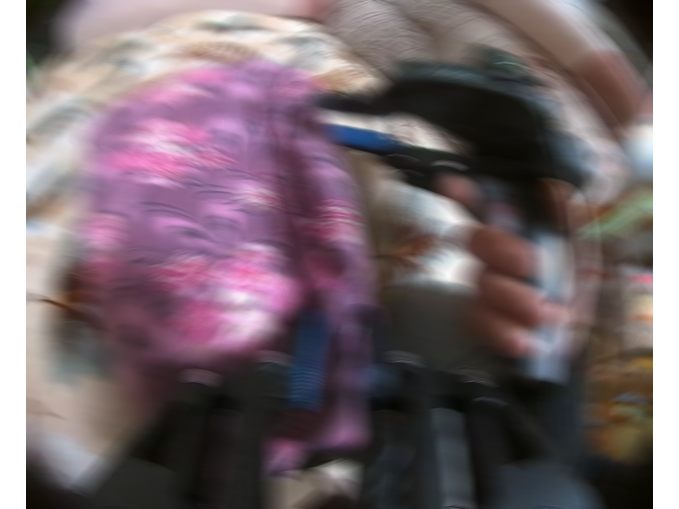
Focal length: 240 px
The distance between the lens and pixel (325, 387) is 0.11 m.
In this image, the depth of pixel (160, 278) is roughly 0.09 m.
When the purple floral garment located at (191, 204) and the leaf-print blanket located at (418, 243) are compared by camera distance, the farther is the leaf-print blanket.
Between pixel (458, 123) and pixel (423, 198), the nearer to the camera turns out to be pixel (458, 123).
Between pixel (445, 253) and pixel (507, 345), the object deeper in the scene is pixel (445, 253).
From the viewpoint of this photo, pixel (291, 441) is 0.10 m away.
